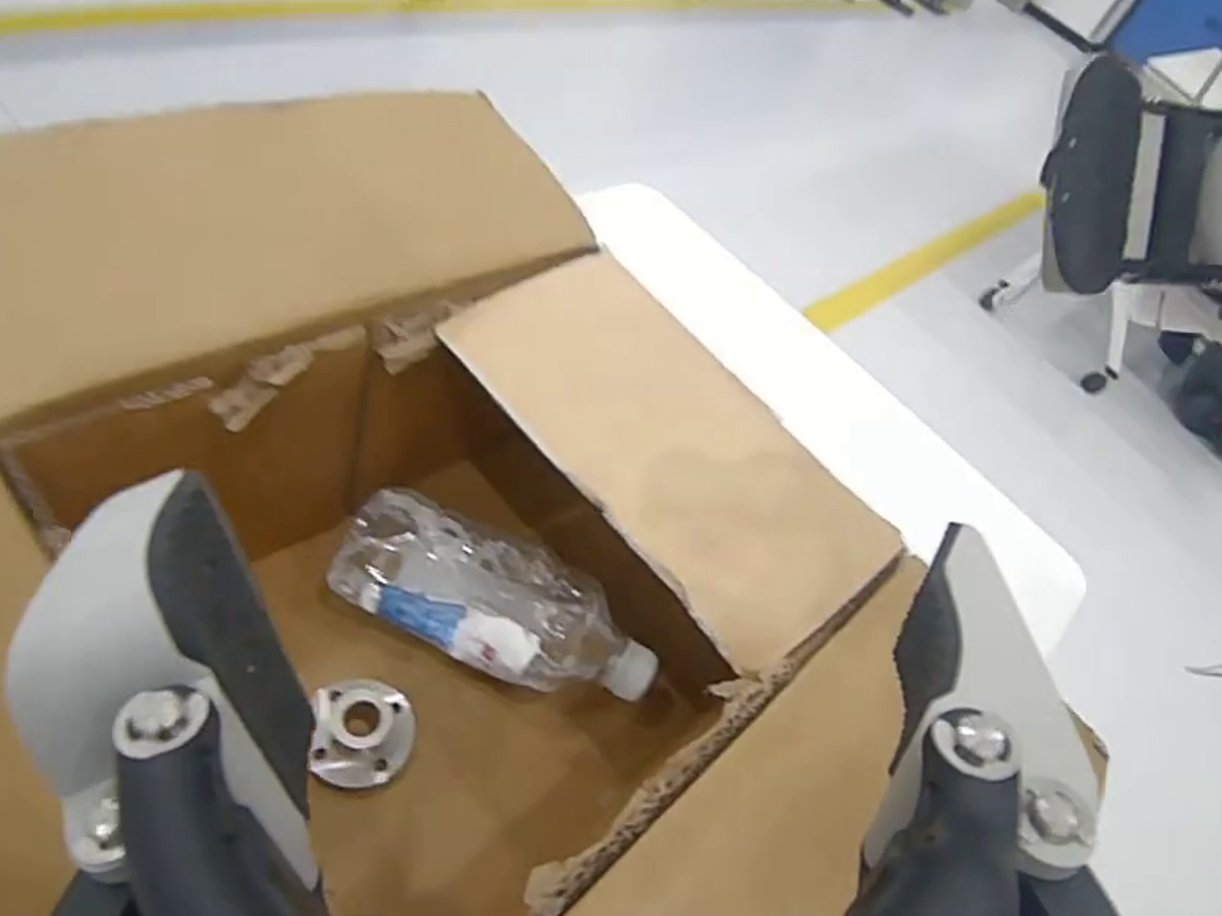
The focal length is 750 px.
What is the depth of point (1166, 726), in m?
1.44
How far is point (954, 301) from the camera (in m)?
2.25
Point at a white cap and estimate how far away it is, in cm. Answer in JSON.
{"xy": [629, 672], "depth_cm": 40.4}
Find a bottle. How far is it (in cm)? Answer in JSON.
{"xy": [489, 598], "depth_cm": 40.4}
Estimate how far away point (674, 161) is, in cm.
223.7
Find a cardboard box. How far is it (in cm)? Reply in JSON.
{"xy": [320, 303], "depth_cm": 32.1}
